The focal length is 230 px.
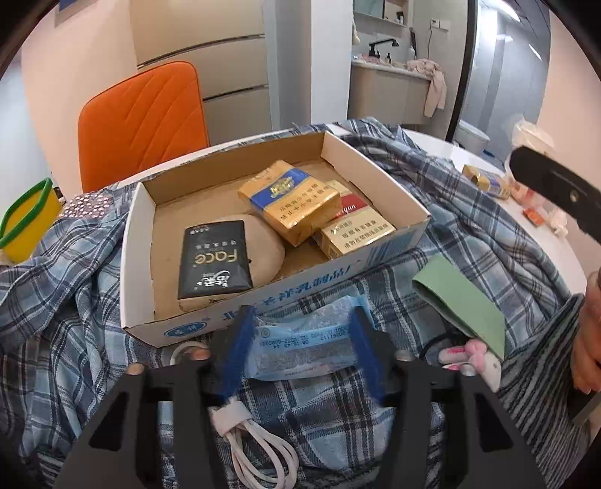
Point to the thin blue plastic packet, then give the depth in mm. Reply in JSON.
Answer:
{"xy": [301, 339], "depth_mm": 120}

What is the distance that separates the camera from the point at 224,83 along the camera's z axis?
2.376 feet

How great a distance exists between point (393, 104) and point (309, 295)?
156.0 cm

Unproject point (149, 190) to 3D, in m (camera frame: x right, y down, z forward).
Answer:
(-0.176, -0.072, 0.223)

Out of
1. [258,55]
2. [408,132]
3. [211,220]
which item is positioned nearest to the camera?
[211,220]

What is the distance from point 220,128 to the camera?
2.845ft

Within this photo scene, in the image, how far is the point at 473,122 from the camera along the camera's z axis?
83.49 inches

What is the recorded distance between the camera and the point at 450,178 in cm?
22.9

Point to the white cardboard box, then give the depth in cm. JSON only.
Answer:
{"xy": [376, 256], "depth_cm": 16.8}

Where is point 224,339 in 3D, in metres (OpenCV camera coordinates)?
(-0.030, 0.036, 0.085)

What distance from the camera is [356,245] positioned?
0.169 m

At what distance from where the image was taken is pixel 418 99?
1223mm

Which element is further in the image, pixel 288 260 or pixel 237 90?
pixel 237 90

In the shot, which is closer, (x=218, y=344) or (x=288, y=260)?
(x=218, y=344)

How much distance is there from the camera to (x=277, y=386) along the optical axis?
129mm

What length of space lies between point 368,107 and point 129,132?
4.285 ft

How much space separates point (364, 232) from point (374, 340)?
108mm

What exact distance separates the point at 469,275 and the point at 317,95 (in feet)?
3.859

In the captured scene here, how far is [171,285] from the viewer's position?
174 millimetres
